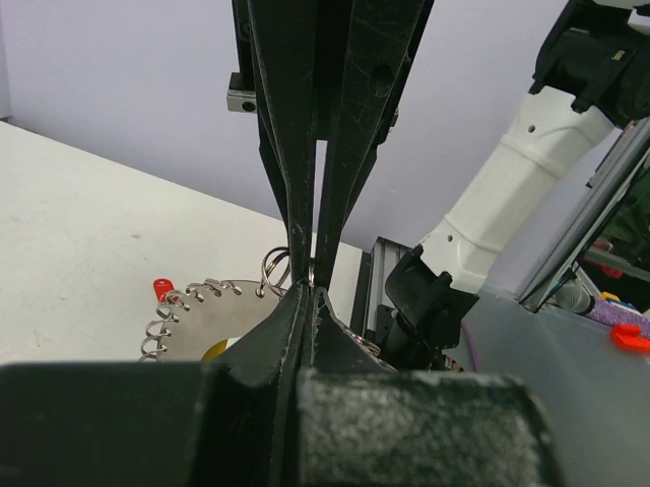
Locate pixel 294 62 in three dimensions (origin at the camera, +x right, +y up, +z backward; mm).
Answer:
(-9, 59, -126)

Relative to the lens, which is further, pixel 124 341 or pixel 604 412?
pixel 604 412

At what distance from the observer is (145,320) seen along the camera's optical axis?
0.43 metres

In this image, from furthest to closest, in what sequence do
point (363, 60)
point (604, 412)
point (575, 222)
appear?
point (575, 222), point (604, 412), point (363, 60)

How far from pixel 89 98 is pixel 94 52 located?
0.08 meters

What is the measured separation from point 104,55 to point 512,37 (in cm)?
65.1

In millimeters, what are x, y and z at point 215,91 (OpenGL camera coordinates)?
(-180, 263, -669)

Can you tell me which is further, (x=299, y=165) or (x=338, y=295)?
(x=338, y=295)

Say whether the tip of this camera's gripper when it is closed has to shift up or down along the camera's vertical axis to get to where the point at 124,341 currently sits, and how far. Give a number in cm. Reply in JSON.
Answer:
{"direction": "down", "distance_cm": 7.8}

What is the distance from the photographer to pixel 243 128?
2.269 feet

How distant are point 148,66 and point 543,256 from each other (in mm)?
752

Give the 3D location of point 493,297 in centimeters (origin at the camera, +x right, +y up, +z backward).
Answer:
(30.3, -8.9, -70.8)

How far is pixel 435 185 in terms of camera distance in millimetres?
685

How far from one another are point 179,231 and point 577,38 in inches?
20.46

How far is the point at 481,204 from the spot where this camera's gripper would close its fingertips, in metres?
0.28

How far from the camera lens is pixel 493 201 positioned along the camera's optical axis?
0.37m

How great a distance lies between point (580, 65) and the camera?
326mm

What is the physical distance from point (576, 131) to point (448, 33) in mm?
327

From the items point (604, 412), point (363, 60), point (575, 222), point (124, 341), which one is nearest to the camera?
point (363, 60)

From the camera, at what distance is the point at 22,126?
0.76 m

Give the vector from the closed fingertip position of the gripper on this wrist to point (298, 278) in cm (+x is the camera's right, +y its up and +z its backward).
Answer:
(-0.4, 0.6, -0.3)

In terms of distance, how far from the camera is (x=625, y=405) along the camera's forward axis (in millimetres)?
569

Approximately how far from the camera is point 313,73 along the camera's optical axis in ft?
0.42

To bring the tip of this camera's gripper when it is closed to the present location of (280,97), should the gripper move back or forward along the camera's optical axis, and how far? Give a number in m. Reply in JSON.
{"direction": "back", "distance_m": 0.018}

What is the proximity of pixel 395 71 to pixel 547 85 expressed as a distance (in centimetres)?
29.0

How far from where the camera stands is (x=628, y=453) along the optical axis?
1.606 ft

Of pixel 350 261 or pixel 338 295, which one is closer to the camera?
pixel 338 295
